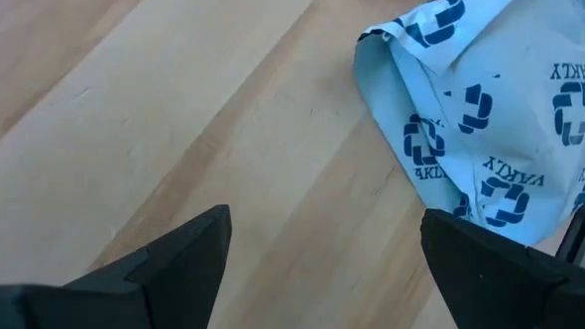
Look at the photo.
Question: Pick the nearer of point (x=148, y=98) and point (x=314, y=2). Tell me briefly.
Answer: Point (x=148, y=98), by the look of it.

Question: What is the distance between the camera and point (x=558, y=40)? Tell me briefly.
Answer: That's 11.6 cm.

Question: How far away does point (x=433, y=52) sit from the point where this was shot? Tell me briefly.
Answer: I'd say 11.0 cm.

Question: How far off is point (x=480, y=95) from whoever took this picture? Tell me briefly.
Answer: Its depth is about 11.6 cm.

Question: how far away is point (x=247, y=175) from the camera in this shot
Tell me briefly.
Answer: Estimated at 12.2 cm.

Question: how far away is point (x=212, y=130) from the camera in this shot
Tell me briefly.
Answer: About 11.9 cm.

